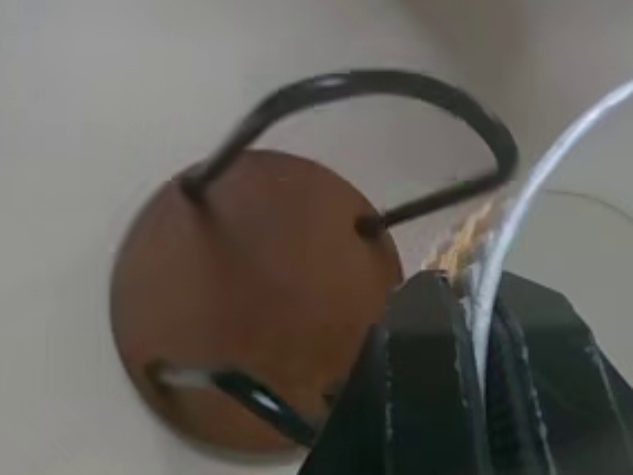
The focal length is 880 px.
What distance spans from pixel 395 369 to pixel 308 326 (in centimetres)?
24.7

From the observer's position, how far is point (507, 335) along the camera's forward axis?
0.075 metres

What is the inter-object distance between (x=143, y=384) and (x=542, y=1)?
23.7 centimetres

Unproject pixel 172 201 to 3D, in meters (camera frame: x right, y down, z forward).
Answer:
(-0.049, -0.013, 0.309)

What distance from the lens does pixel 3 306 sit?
0.294 m

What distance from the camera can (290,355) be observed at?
314mm

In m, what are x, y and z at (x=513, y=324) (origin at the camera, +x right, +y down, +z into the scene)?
(0.017, 0.008, 0.076)

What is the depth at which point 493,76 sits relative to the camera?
1.207 ft

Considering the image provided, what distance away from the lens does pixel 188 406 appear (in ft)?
0.987

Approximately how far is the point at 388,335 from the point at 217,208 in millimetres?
242

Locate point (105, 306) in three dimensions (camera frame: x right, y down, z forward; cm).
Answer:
(-7.1, 2.3, 30.3)

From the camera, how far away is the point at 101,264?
30.5 cm

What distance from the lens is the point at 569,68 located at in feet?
1.255

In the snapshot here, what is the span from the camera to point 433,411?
6.7cm

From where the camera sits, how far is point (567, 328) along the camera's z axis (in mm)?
75
